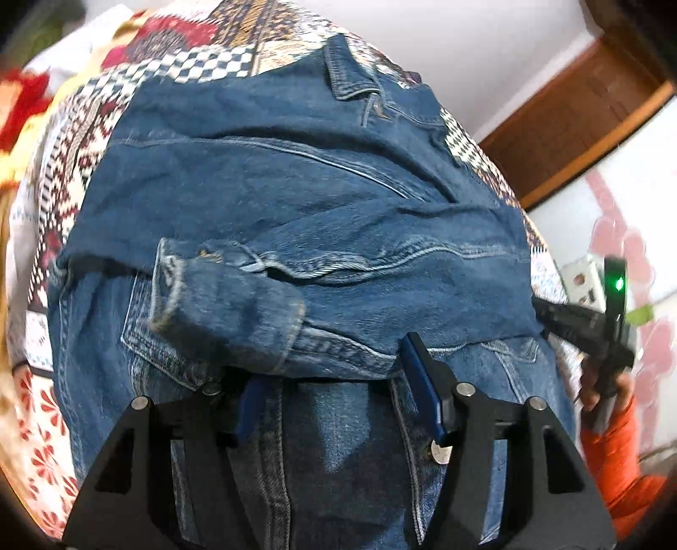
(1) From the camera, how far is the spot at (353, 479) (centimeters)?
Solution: 8.6 cm
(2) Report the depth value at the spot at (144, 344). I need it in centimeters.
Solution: 10.5 cm
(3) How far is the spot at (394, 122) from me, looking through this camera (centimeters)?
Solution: 24.9 cm
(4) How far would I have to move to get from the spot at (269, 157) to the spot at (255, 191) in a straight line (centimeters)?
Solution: 3.1 cm
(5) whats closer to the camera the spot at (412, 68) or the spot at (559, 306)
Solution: the spot at (559, 306)
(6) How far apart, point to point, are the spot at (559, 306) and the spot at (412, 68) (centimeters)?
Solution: 168.1 cm
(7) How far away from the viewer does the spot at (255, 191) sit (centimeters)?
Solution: 16.4 cm
